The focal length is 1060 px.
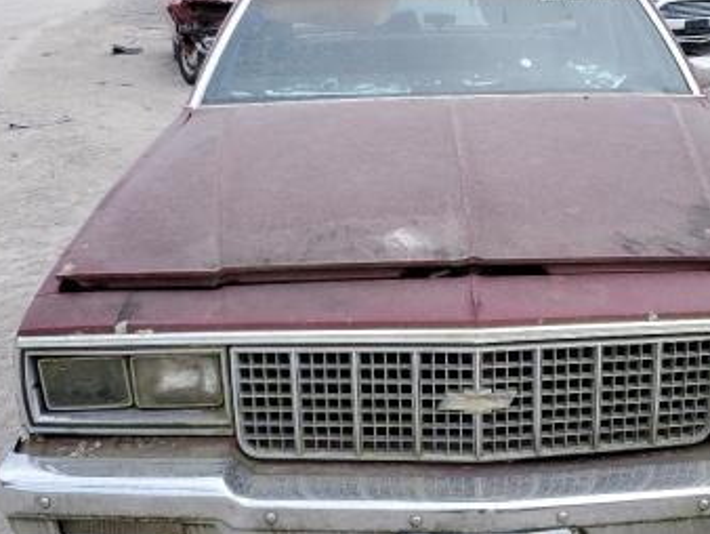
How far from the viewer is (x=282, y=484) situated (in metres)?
2.37

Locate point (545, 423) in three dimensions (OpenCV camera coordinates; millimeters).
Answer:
(428, 353, 2340)

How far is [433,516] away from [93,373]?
857mm

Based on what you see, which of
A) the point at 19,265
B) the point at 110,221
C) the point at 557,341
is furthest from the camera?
the point at 19,265

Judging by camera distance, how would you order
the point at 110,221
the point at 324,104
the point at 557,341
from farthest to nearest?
the point at 324,104
the point at 110,221
the point at 557,341

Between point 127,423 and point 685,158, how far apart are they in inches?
66.5

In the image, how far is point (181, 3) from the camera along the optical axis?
39.6ft

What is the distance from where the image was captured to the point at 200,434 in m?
2.49

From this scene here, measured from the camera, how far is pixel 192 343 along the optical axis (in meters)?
2.39

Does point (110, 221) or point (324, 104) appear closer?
point (110, 221)

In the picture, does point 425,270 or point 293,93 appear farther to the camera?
point 293,93

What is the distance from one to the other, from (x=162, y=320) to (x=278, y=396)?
31 centimetres

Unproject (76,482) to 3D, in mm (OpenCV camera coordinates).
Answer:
(-625, 487, 2413)

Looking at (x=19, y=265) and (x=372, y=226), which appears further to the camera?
(x=19, y=265)

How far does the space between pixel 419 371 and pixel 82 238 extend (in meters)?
1.03

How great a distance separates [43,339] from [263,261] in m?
0.53

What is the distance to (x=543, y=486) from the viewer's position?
7.53ft

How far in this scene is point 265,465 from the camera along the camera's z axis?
2.45 metres

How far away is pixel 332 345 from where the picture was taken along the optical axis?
2320 millimetres

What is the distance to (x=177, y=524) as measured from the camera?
7.91 feet

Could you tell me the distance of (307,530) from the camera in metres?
2.33

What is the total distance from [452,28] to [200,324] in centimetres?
203

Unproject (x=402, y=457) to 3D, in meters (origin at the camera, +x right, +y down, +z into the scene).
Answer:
(0.11, 0.43, 2.38)
